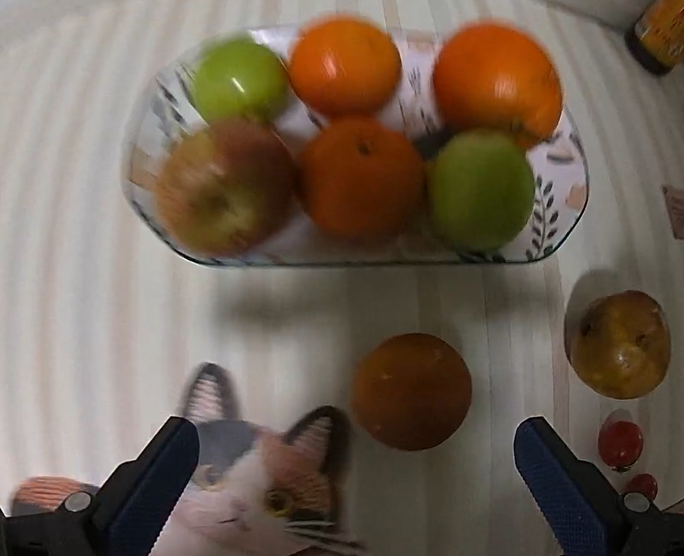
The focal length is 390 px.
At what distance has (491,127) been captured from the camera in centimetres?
17.1

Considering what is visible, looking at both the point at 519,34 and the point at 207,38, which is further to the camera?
the point at 207,38

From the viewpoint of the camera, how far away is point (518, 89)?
0.515 ft

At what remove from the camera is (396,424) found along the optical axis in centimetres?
15.4

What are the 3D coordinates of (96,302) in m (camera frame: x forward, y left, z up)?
(0.197, 0.147, -0.012)

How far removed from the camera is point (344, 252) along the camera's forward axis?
0.183m

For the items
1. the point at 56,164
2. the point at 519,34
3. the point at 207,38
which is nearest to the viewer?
the point at 519,34

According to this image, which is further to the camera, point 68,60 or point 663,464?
point 68,60

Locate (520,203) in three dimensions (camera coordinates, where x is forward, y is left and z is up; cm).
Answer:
(16.2, -8.2, 3.6)

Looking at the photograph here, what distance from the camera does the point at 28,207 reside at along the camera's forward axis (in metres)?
0.206

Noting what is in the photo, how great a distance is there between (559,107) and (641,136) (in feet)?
0.590

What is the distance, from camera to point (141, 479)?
72mm

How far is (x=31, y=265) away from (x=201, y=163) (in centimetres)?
16.7

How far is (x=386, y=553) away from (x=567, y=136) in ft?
0.922

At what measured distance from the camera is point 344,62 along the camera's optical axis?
175 millimetres

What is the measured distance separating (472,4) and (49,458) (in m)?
0.473

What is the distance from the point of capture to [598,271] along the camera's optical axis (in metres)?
0.220

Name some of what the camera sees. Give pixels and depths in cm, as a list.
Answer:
- brownish apple (619, 344): 15.8 cm
- cat-shaped mat (251, 502): 18.1 cm
- patterned bowl (562, 207): 20.3 cm
